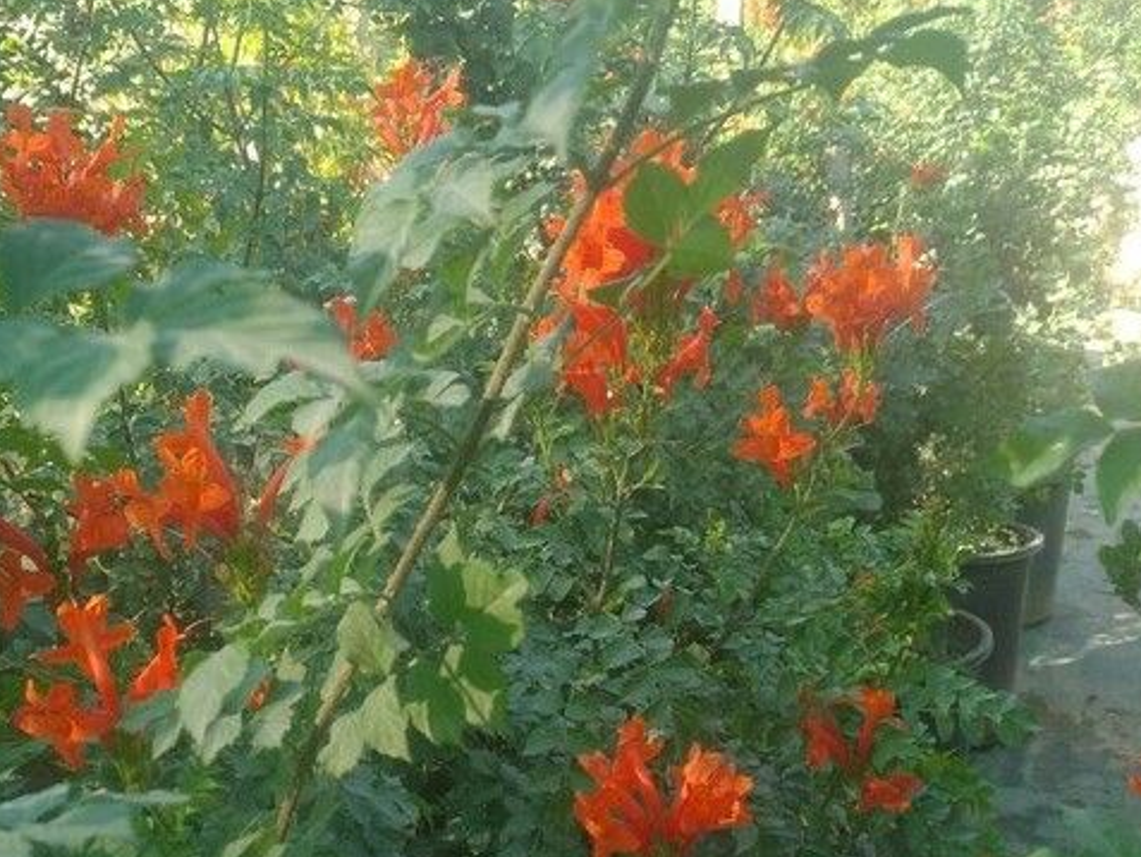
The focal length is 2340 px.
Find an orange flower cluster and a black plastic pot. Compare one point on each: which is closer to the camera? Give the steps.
Orange flower cluster: pixel (611, 269), depth ~ 131.1 cm
Black plastic pot: pixel (1001, 599), depth ~ 302.0 cm
Comparison: 131.1 < 302.0
Answer: orange flower cluster
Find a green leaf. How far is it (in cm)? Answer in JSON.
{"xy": [25, 367], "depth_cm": 74.4}
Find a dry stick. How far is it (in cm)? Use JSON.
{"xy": [400, 573], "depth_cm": 100.1}
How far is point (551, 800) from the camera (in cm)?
154.6
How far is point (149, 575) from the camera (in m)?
1.807
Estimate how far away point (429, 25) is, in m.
3.054
